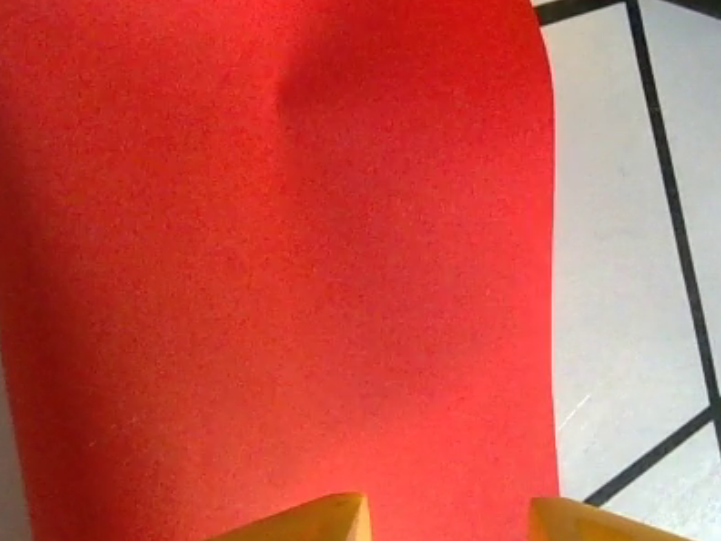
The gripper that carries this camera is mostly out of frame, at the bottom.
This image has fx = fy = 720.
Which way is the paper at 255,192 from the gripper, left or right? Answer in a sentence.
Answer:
In the photo, the paper at 255,192 is found to the left of the gripper.
